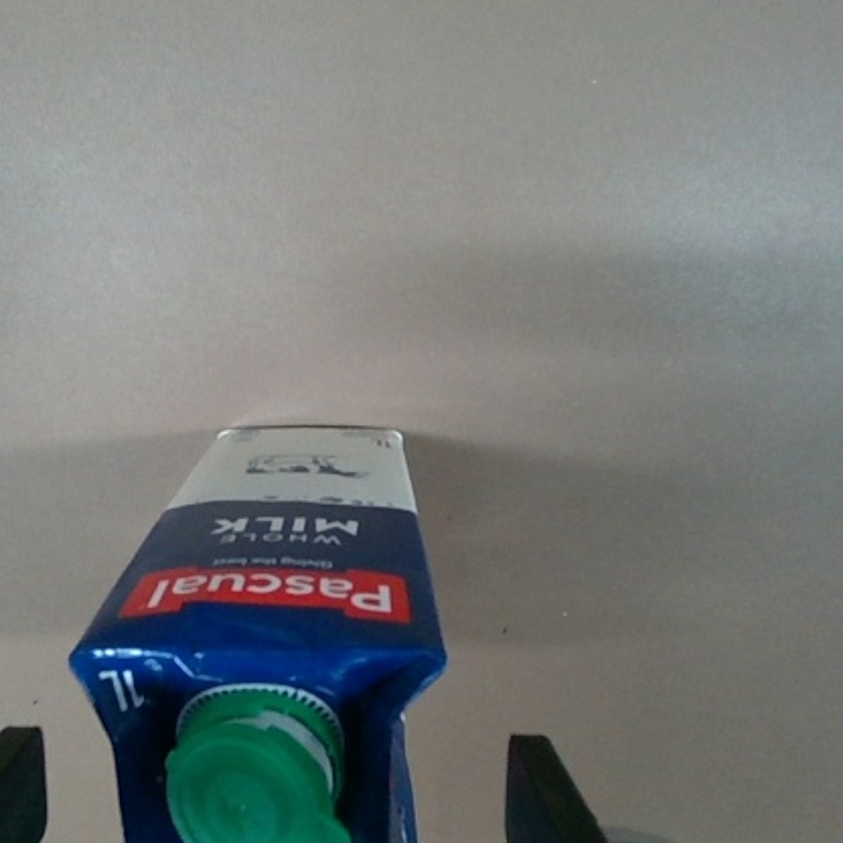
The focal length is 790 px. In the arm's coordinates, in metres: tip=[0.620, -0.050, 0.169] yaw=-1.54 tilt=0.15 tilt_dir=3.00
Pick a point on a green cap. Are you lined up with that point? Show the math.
Green cap: pixel (254, 764)
Where the gripper would land: (277, 777)
Error right in the image ≈ 0.000 m
Error up in the image ≈ 0.024 m
Image right, in the arm's axes = (cos(yaw), sin(yaw)) = (cos(-1.54), sin(-1.54)) = (0.031, -1.000)
Image up, in the arm's axes = (-sin(yaw), cos(yaw)) = (1.000, 0.031)
Move = error right × image right + error up × image up = 0.000 × (0.031, -1.000) + 0.024 × (1.000, 0.031) = (0.024, 0.001) m
New position = tip + move = (0.620, -0.050) + (0.024, 0.001) = (0.644, -0.049) m
Distance to move = √(0.024² + 0.001²) = 0.024 m
Lined up (within 0.02 m)? 0.024 ≥ 0.02, so no
